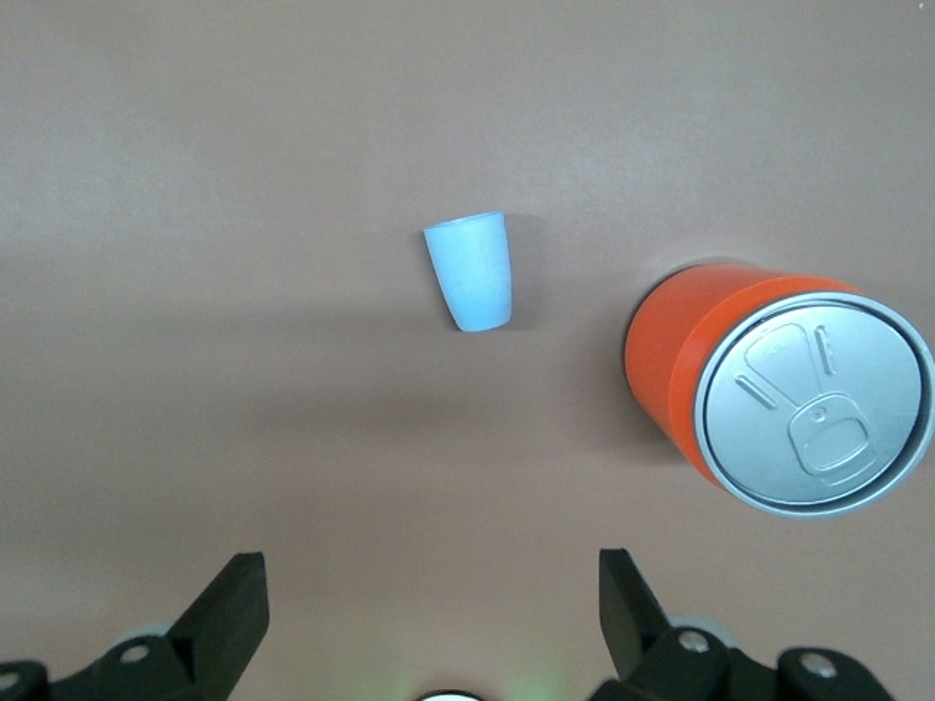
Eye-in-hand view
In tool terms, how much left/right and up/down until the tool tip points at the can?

right by 0.232 meters, then up by 0.014 meters

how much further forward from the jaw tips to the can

0.231 meters

